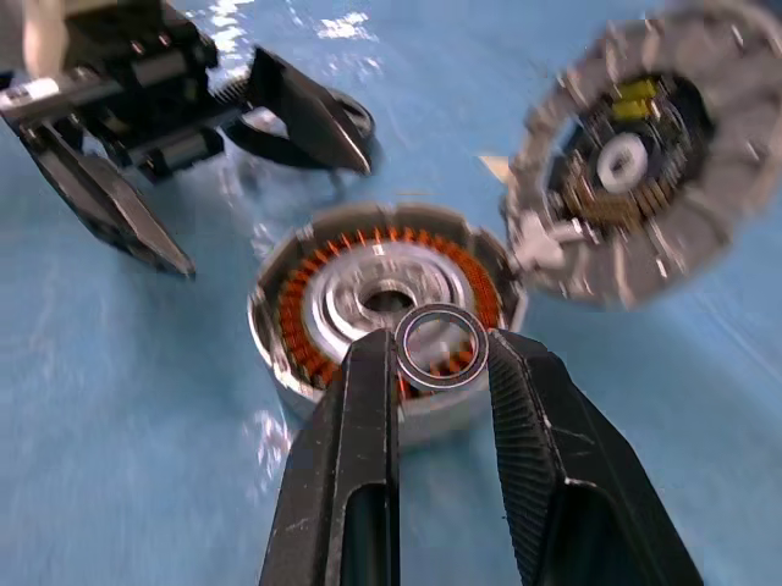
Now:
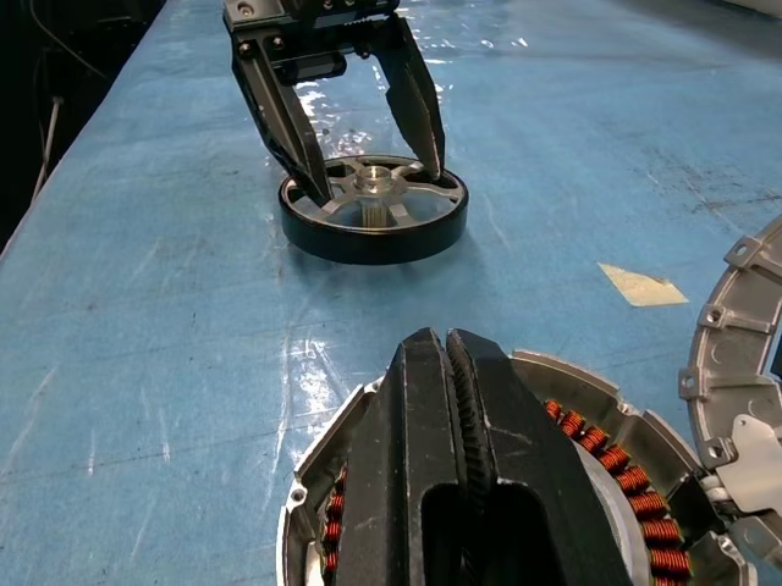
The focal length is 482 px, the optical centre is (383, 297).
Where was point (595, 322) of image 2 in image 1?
[472, 194]
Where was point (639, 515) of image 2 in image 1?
[474, 287]
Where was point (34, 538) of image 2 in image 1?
[73, 362]
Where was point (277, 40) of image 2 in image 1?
moved
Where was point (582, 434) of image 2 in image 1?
[444, 250]
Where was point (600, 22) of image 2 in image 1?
out of view
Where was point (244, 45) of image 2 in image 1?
moved
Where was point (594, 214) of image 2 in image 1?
[478, 117]
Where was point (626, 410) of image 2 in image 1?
[471, 232]
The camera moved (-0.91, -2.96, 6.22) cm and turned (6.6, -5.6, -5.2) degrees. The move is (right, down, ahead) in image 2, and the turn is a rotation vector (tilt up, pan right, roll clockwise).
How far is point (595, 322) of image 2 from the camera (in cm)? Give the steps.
Same point in image 1: (472, 194)
Lens distortion: small
Corrected for the turn = (472, 194) rotated by (-6.6, 5.6, 5.2) degrees = (526, 260)
Parallax in x = 526 - 595 = -69 px
Pixels from centre = 526 - 383 = 143 px
Depth = (focal length * move right - pixels from centre * move ahead) / parallax = (482 * (-0.91) - 143 * 6.22) / (-69) = (-438.62 - 889.46) / (-69) = -1328.08 / (-69) = 19.2 cm
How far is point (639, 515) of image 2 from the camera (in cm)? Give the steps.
Same point in image 1: (474, 287)
Lens distortion: small
Corrected for the turn = (474, 287) rotated by (-6.6, 5.6, 5.2) degrees = (522, 354)
Parallax in y = 354 - 515 = -161 px
Pixels from centre = 354 - 297 = 57 px
Depth = (focal length * move down - pixels from centre * move ahead) / parallax = (482 * (-2.96) - 57 * 6.22) / (-161) = (-1426.72 - 354.54) / (-161) = -1781.26 / (-161) = 11.1 cm
